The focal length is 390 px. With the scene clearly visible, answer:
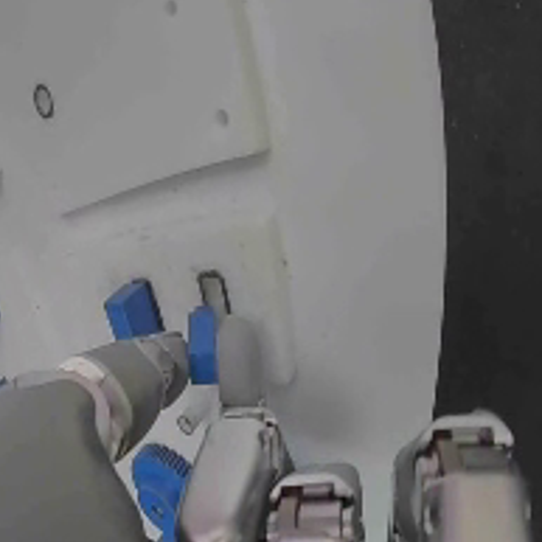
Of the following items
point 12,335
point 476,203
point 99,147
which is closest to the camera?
point 476,203

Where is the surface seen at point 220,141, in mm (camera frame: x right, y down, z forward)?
(-14, -32, 119)

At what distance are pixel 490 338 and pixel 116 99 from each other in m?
0.135

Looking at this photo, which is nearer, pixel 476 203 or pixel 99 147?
pixel 476 203

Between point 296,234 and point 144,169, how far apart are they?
0.056 meters

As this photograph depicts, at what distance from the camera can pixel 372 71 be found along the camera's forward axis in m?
0.102

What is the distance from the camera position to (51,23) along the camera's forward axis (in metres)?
0.126

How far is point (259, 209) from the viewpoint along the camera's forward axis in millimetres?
129

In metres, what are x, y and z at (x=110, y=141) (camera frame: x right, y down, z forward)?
(-0.056, -0.041, 0.135)

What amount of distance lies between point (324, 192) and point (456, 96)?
0.044 m

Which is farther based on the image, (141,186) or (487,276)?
(141,186)

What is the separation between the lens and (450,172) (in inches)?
4.02

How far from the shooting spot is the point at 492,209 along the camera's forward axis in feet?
0.328

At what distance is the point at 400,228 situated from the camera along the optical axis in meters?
0.113

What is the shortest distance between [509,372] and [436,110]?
0.215ft

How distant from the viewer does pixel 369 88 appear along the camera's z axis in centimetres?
10.4

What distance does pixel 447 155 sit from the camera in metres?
0.101

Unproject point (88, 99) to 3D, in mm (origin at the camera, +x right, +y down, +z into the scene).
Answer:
(-63, -56, 132)

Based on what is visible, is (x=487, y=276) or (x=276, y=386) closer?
(x=487, y=276)

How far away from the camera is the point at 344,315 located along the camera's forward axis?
130 mm

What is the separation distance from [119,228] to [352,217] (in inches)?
3.89

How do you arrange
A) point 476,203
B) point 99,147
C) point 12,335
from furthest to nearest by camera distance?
point 12,335 > point 99,147 > point 476,203

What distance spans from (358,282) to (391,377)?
0.096ft
